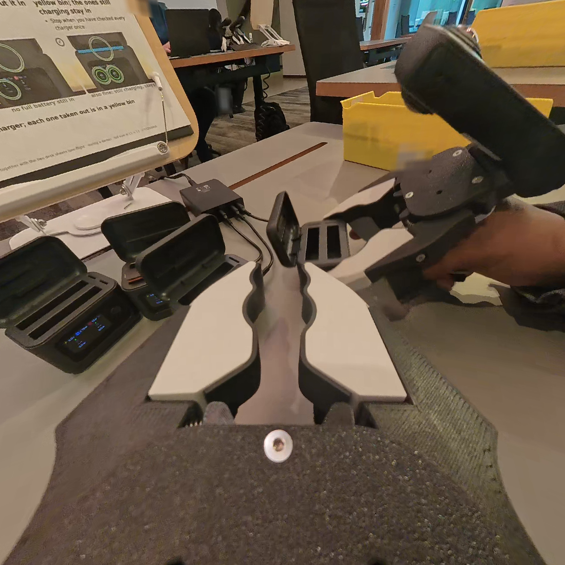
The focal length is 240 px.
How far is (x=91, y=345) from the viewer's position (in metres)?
0.207

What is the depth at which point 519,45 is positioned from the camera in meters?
0.543

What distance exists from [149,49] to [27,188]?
224 millimetres

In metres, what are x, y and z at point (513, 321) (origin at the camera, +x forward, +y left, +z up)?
(0.212, -0.207, -0.035)

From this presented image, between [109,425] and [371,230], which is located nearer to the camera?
[109,425]

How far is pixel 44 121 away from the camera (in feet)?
0.794

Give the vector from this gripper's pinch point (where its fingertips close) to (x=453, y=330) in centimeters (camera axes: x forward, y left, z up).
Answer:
(6.7, -15.3, -5.2)

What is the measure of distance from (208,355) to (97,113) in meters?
0.343

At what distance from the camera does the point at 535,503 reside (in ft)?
0.436

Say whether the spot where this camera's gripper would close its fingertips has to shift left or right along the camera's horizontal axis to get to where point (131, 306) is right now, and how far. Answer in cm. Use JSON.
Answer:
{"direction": "left", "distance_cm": 14.6}

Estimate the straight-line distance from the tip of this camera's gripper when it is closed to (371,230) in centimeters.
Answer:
15.0

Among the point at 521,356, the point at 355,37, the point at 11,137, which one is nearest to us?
the point at 521,356

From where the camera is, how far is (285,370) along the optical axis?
0.197 m

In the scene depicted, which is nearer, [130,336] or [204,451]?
[204,451]

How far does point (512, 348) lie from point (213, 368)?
246mm

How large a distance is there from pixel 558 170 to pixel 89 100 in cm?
41.8

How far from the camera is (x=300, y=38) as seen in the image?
0.992 m

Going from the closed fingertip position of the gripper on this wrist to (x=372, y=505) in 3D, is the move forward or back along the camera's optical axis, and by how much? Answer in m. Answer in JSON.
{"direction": "back", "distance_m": 0.102}

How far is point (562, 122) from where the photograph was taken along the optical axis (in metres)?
0.474

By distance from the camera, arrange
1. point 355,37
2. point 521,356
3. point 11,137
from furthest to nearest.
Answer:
point 355,37
point 11,137
point 521,356

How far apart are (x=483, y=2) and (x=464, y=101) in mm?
6443

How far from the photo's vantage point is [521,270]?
0.174 meters

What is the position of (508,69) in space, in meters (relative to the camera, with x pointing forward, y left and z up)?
(0.567, -0.541, 0.510)

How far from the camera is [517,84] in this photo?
44.0cm

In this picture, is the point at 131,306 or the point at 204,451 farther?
the point at 131,306

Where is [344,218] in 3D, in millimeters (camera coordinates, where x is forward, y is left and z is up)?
(249, -65, 67)

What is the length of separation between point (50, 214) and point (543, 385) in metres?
2.790
